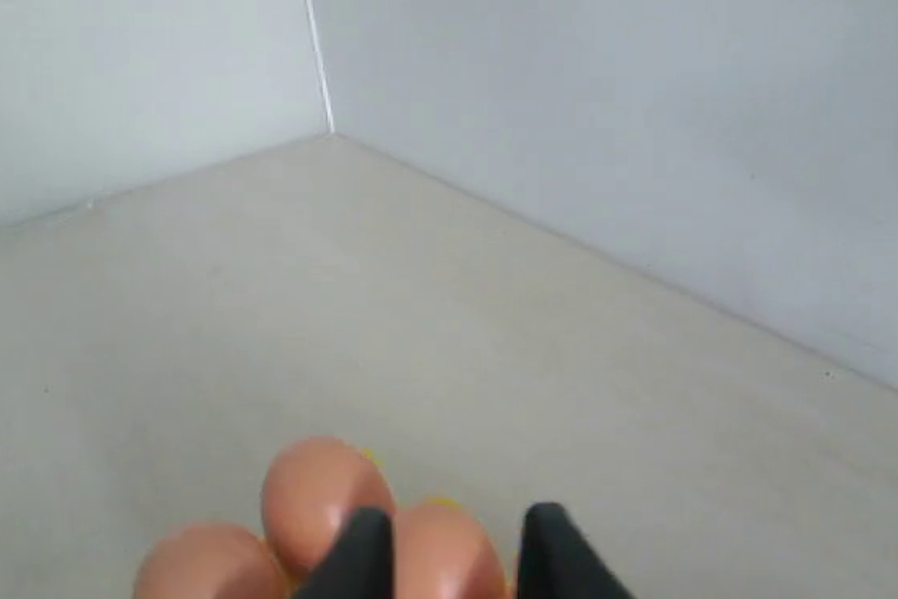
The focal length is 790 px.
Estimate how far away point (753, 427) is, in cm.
35.2
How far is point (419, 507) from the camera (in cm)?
23.7
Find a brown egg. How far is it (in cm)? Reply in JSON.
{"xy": [321, 478], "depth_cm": 25.6}
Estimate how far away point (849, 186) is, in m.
0.34
